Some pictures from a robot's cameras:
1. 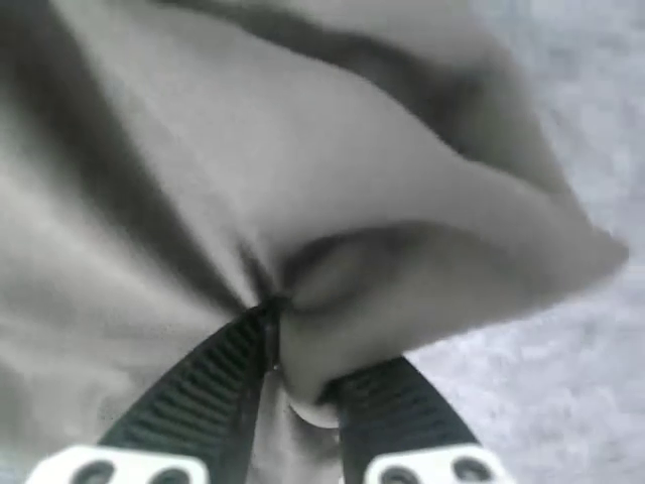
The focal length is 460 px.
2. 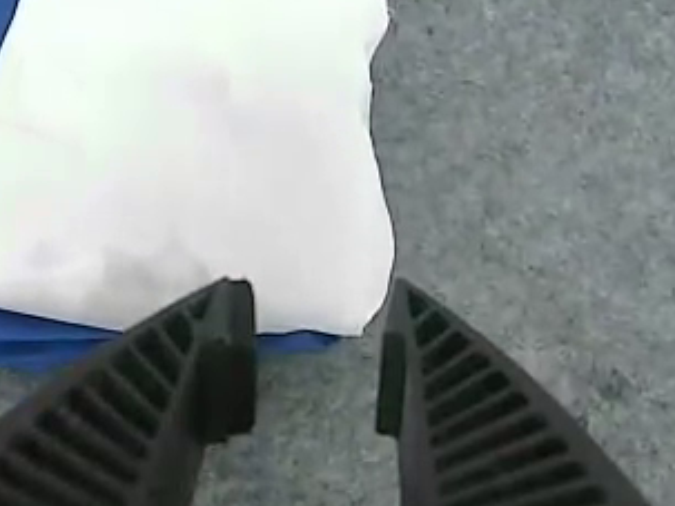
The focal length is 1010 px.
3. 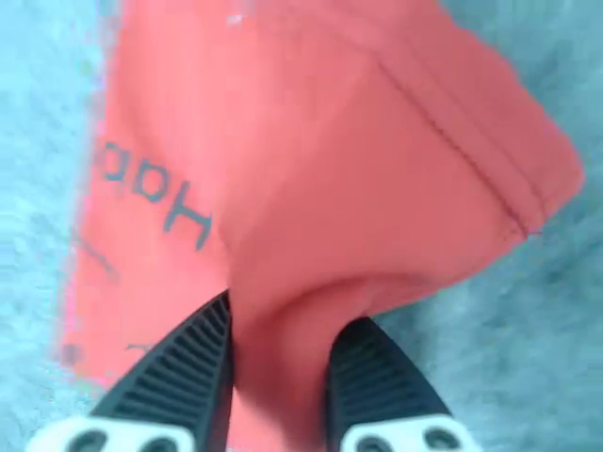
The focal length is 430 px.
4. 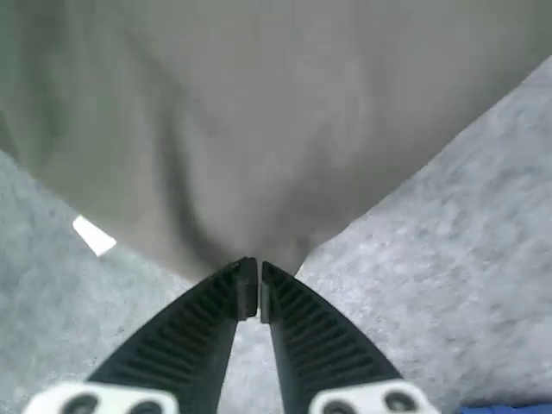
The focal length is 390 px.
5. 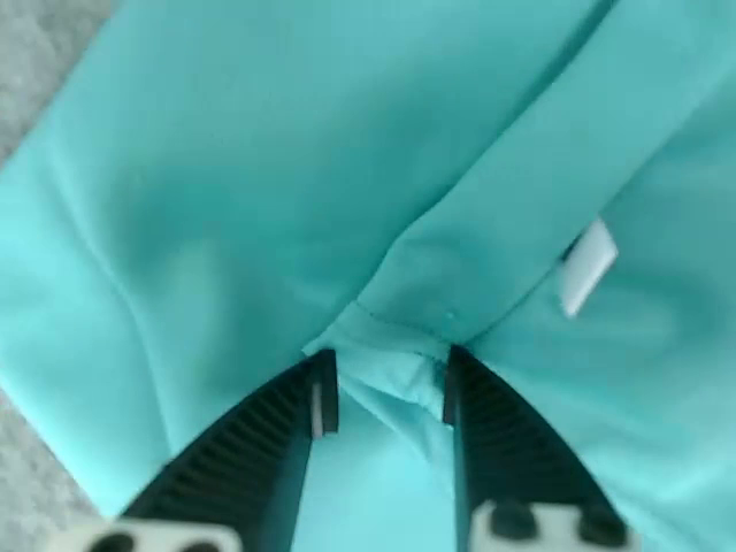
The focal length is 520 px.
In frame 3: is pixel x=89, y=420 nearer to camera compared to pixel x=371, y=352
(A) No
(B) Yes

B

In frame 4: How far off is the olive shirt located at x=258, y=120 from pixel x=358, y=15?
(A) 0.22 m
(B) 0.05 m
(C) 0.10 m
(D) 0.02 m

B

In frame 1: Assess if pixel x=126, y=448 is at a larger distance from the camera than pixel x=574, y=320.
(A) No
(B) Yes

A

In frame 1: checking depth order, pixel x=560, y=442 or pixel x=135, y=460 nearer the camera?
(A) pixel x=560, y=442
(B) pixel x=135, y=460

B

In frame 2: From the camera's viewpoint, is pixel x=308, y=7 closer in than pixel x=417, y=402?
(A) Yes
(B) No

B

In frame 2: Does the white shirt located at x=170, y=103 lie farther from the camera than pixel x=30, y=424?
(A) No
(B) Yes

B

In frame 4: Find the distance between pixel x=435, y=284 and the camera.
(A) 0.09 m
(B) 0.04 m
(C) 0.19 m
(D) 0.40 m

C

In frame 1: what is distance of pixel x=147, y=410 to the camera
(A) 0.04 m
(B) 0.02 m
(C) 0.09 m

C

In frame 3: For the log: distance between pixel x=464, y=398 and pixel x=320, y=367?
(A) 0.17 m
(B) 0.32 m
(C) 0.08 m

C

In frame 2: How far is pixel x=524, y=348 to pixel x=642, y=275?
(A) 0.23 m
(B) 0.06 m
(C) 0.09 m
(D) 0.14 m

B

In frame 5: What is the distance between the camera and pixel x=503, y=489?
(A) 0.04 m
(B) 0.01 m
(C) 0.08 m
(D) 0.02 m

C

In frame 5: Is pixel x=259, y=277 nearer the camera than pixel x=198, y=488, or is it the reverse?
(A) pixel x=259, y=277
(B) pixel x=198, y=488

B

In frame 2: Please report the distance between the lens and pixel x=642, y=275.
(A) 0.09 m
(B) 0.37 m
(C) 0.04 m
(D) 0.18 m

B

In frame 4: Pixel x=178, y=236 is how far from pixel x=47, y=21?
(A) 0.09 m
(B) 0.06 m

A

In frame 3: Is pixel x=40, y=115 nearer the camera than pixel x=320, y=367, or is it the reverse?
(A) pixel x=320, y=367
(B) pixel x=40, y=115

A

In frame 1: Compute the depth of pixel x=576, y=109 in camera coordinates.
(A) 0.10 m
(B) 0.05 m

A

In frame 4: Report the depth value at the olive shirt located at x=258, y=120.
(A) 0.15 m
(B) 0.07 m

A

